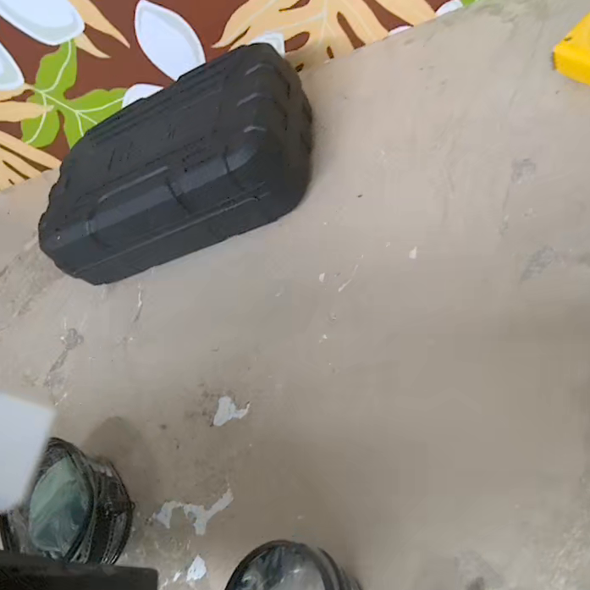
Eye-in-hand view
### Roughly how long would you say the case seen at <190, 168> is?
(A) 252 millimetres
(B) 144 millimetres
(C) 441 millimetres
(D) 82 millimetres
A

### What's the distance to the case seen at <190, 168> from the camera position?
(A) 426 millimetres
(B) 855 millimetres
A

